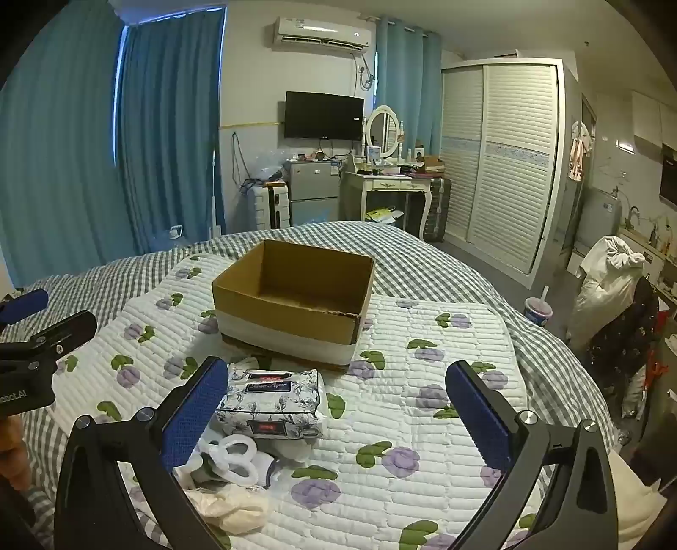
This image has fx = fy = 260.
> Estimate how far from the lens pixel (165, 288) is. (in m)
0.499 metres or so.
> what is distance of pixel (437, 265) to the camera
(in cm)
Depth: 62.5 centimetres.
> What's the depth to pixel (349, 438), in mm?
It's about 269 millimetres away.
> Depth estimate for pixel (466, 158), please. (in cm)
About 219.8 centimetres.
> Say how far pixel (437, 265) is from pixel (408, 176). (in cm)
It comes to 182.7 centimetres.
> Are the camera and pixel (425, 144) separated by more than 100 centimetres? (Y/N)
Y
